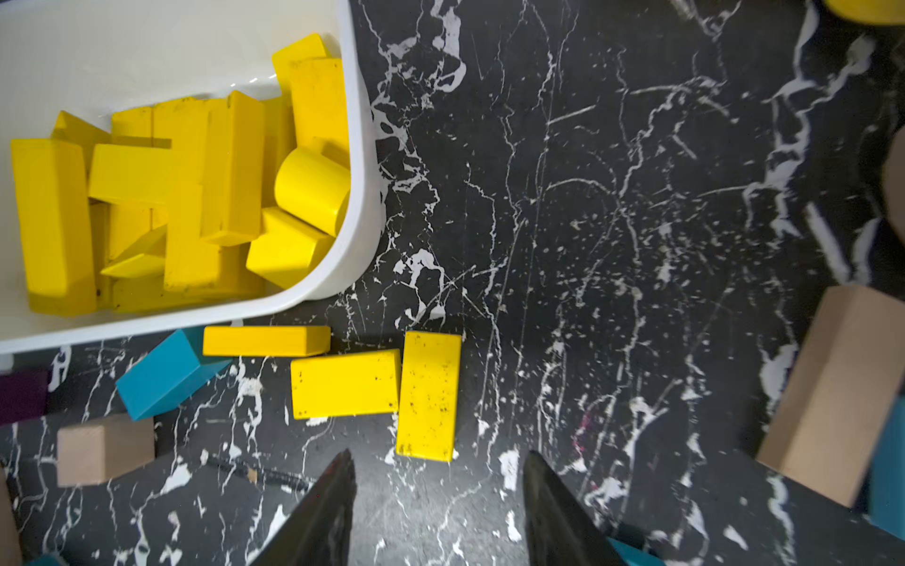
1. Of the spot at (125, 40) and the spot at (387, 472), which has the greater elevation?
the spot at (125, 40)
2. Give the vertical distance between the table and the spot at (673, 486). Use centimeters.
approximately 0.0 cm
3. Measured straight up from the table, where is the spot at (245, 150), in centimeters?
approximately 5.7 cm
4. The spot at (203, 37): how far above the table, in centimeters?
approximately 3.7 cm
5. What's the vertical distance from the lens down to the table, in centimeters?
approximately 18.3 cm
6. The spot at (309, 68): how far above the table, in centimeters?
approximately 4.3 cm
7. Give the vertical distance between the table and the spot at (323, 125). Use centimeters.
approximately 3.9 cm
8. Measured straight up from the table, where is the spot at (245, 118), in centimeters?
approximately 5.8 cm
